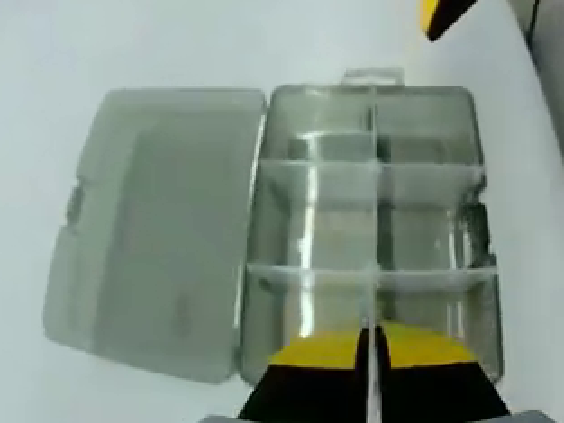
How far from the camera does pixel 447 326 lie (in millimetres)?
190

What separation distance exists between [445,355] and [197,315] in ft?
0.436

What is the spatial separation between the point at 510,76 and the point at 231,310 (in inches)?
10.14

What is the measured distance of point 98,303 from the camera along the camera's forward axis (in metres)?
0.196

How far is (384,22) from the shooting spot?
0.282m

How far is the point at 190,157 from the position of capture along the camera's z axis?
22.3cm

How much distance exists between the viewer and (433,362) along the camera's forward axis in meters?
0.083

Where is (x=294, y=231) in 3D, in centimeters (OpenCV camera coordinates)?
(0.7, 1.2, 22.8)

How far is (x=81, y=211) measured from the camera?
21.4 cm

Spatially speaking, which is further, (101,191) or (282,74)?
(282,74)

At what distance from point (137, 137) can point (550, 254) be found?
0.271 meters

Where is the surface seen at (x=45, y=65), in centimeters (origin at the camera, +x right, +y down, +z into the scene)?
(-27.2, -14.4, 34.4)

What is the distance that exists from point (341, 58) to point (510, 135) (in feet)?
0.459

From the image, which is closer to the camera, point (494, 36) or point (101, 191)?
point (101, 191)

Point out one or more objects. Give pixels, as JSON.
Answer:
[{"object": "clear compartment box", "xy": [377, 213]}]

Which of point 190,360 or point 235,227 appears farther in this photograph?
point 235,227

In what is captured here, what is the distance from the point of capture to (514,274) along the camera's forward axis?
19.4 cm

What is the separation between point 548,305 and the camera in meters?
0.182
